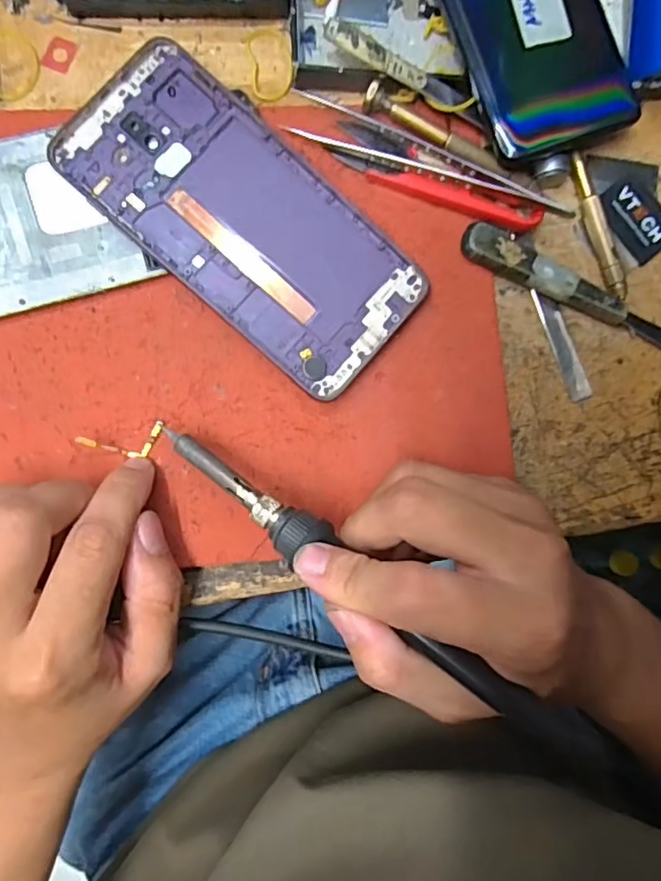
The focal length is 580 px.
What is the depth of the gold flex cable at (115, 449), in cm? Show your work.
Opposite edges: (74, 442), (164, 424)
Actual size parallel to the image plane: about 3.9 cm
Size in pixels = sqrt((164 - 74)^2 + (442 - 424)^2) = 92 px
Depth = focal length * actual size / size in pixels = 580 * 3.9 / 92 = 24.6 cm
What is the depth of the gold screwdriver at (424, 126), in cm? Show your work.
Opposite edges: (369, 83), (510, 178)
Actual size parallel to the image plane: about 7.6 cm
Size in pixels = sqrt((510 - 369)^2 + (178 - 83)^2) = 170 px
Depth = focal length * actual size / size in pixels = 580 * 7.6 / 170 = 25.9 cm
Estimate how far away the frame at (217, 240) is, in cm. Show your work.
Opposite edges: (99, 91), (384, 347)
Actual size parallel to the image plane: about 16.6 cm
Size in pixels = sqrt((384 - 99)^2 + (347 - 91)^2) = 383 px
Depth = focal length * actual size / size in pixels = 580 * 16.6 / 383 = 25.1 cm
